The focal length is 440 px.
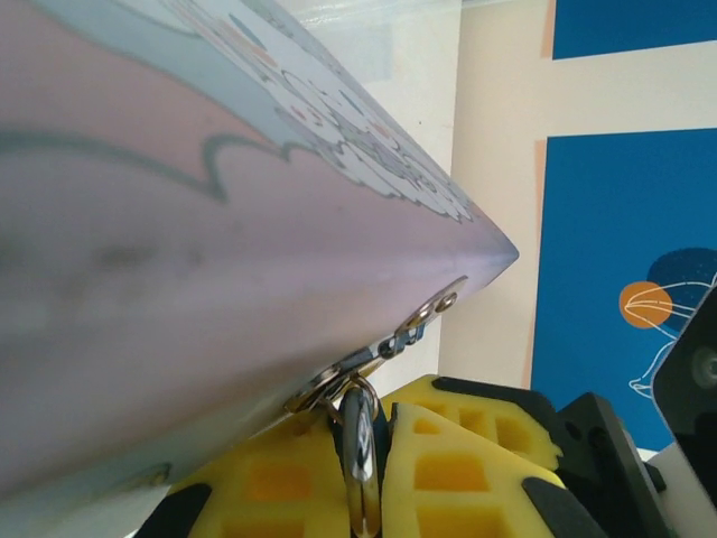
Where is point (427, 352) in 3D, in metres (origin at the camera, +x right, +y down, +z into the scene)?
(0.090, 0.114, 0.583)

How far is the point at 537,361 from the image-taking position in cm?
62.2

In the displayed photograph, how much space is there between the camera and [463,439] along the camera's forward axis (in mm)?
75

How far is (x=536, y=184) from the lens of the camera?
62.9 centimetres

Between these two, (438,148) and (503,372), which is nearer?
(438,148)

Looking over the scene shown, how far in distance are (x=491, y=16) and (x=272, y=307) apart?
74.1 centimetres

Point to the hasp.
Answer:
[431,308]

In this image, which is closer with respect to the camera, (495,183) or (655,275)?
(655,275)

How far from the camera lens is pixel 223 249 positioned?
57mm

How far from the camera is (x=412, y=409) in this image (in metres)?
0.087

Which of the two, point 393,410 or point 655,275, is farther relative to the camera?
point 655,275

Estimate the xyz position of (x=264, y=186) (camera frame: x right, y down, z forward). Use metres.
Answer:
(-0.015, -0.013, 0.069)

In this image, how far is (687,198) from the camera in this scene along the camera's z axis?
0.557 m

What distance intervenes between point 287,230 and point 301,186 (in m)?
0.012

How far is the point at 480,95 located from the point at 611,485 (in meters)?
0.635

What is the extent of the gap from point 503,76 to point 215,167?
686 millimetres

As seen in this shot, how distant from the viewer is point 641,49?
0.584 metres

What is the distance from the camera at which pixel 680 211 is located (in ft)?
1.836
